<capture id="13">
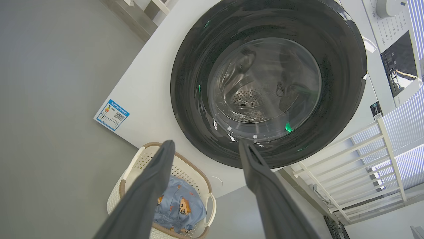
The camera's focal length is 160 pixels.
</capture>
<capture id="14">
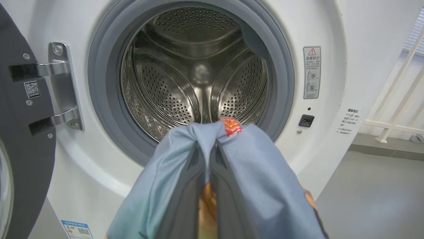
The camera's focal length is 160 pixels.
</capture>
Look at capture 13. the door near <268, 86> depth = 46.5 cm
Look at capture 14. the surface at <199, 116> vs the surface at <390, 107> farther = the surface at <390, 107>
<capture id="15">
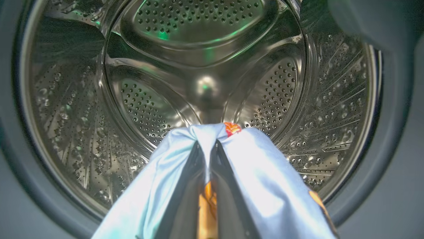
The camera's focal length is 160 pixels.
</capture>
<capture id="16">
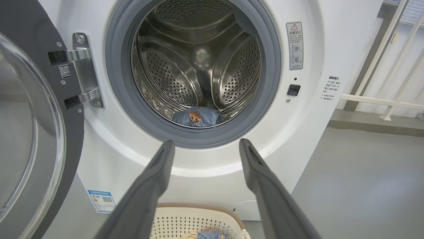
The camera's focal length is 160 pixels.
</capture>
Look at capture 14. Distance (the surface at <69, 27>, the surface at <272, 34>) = 27.6 cm
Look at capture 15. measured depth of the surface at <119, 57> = 34.0 cm
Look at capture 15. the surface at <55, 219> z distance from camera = 13.7 cm
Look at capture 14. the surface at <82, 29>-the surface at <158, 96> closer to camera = the surface at <82, 29>
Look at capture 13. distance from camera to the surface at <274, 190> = 7.3 cm
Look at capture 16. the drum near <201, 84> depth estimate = 65.1 cm
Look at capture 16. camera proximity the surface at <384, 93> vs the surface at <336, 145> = the surface at <336, 145>
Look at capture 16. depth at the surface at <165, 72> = 63.1 cm
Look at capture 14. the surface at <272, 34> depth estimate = 22.2 cm
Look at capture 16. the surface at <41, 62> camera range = 20.6 cm
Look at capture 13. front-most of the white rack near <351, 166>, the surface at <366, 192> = the white rack near <351, 166>
